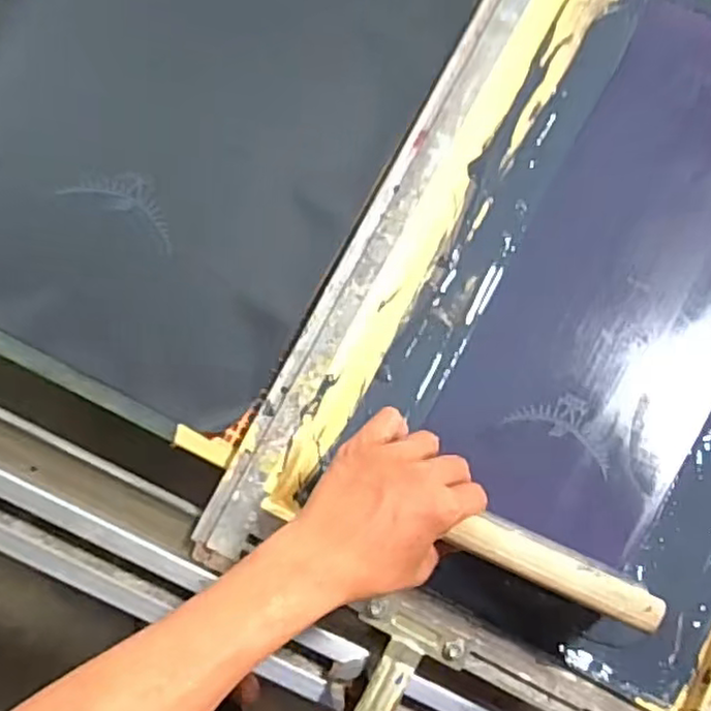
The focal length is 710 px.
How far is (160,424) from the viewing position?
59.0 centimetres

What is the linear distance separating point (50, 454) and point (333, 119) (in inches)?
13.83

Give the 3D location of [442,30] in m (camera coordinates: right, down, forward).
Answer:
(0.076, -0.259, 0.611)

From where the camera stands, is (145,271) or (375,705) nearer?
(375,705)

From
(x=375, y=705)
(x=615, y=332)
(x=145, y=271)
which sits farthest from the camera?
(x=145, y=271)

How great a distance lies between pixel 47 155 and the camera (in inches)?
23.96

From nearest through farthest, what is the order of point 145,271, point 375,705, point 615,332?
1. point 375,705
2. point 615,332
3. point 145,271

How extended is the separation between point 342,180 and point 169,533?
12.46 inches

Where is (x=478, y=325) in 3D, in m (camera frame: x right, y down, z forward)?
(0.103, -0.022, 0.575)

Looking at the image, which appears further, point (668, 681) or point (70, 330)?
point (70, 330)

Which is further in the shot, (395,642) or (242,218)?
(242,218)

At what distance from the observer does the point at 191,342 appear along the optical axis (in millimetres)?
607

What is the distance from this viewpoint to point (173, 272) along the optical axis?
2.009 ft

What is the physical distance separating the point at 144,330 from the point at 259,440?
0.14 meters

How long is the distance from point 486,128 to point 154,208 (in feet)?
0.91

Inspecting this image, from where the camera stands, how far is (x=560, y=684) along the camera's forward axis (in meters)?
0.47

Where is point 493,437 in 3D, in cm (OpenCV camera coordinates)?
(11.2, 6.8, 55.5)

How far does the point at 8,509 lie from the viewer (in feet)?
1.86

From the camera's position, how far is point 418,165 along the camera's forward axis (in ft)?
1.93

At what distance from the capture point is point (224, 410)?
23.32 inches

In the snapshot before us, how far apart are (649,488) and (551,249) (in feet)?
0.68

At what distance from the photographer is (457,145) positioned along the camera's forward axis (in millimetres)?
608

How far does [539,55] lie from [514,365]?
26.7cm
